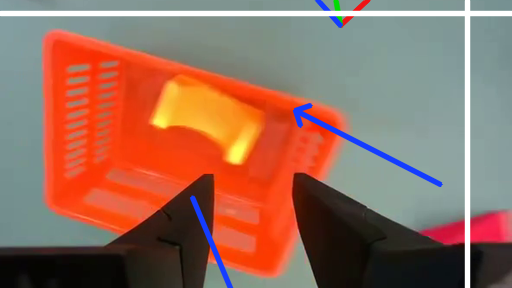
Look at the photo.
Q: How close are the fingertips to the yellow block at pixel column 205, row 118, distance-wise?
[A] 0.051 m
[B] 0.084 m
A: B
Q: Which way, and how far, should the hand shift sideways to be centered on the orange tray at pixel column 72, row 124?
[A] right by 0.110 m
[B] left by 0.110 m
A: B
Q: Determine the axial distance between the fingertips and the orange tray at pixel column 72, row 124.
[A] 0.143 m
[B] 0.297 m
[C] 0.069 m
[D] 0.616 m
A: C
